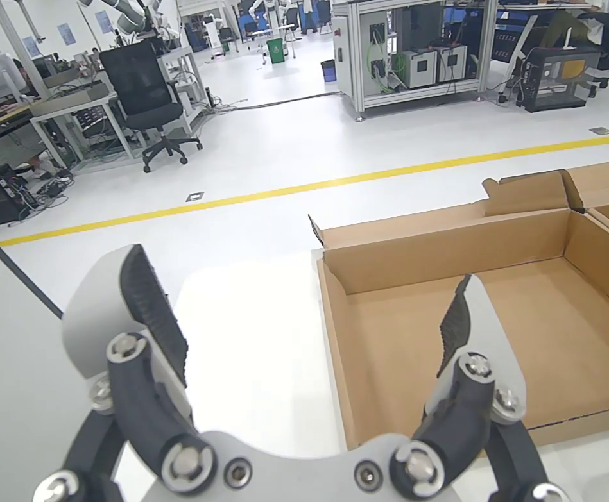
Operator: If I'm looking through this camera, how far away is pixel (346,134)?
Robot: Pixel (346,134) sits 8.8 feet from the camera.
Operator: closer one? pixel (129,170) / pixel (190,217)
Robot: Comparing pixel (129,170) with pixel (190,217), the nearer to the camera is pixel (190,217).
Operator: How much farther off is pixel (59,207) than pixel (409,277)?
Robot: Seen from the camera, pixel (59,207) lies further off than pixel (409,277) by about 7.2 feet.
